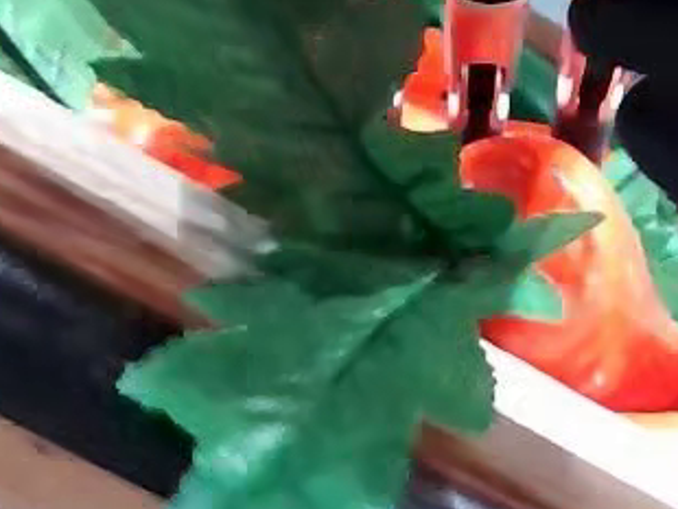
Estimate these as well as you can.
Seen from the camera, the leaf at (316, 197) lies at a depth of 0.089 metres.
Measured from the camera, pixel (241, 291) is 0.079 metres away.
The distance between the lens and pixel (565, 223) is 0.094 metres.
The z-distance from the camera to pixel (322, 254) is 0.086 metres.
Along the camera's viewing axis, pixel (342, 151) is 0.088 metres out.
